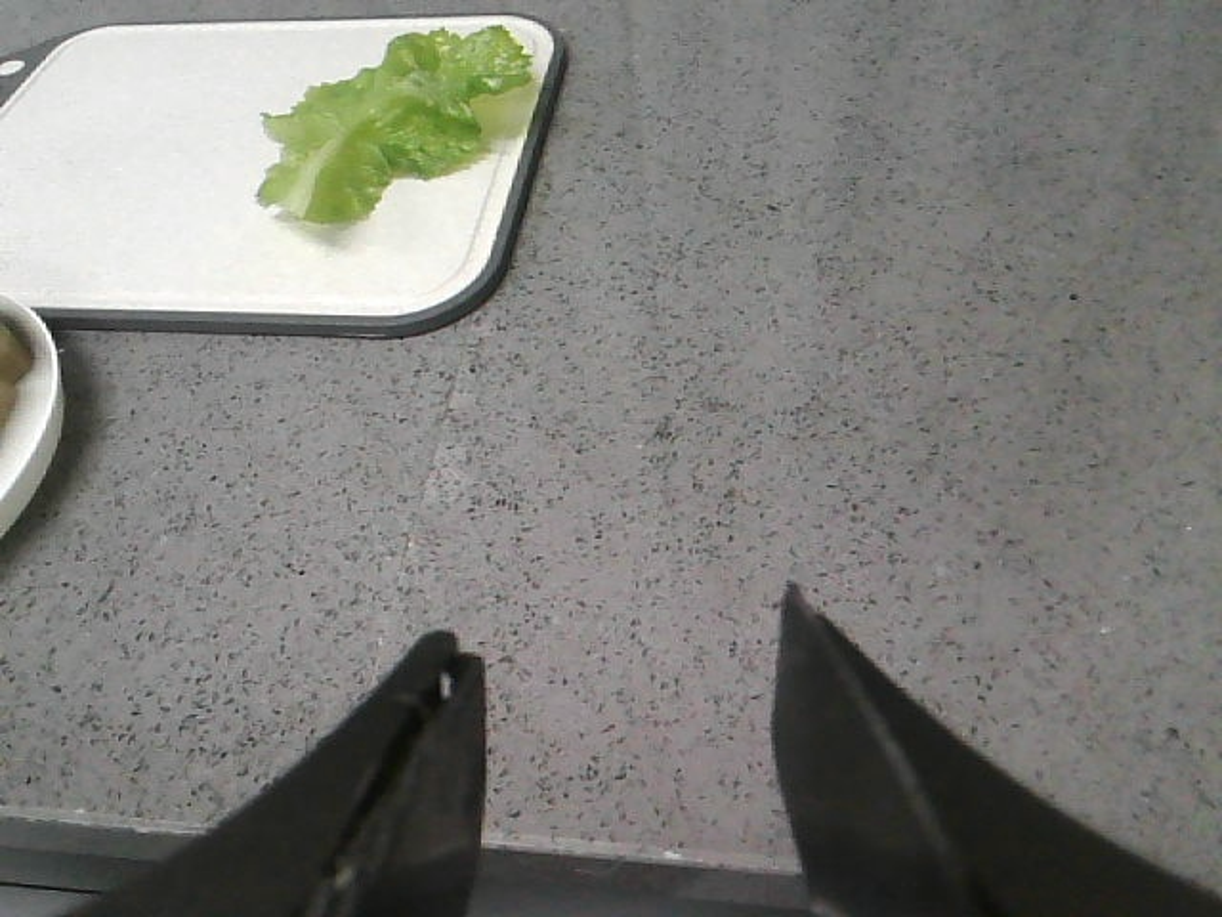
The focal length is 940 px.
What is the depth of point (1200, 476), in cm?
30.9
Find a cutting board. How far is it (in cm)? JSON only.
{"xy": [153, 172], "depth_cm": 46.6}
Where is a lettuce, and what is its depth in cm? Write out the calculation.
Location: (394, 119)
Edges: (260, 199), (524, 49)
Size in pixels = √((524 − 260)² + (199 − 49)²) = 304 px
True size ≈ 14.7 cm
Distance from the camera = focal length × true size / size in pixels = 940 × 14.7 / 304 = 45.5 cm
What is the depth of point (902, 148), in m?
0.431
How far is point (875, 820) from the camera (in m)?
0.078
